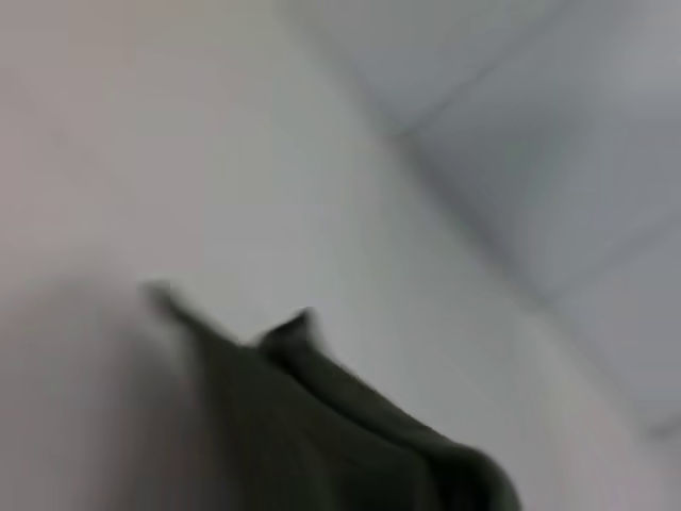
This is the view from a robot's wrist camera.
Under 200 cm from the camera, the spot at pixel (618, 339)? yes
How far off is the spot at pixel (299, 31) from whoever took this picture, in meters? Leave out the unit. 0.841
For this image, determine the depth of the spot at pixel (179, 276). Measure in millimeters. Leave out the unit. 348
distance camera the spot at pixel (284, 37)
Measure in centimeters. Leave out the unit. 77.0
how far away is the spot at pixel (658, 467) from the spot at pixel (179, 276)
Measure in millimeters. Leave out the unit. 935
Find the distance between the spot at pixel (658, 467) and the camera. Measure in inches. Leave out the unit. 39.7
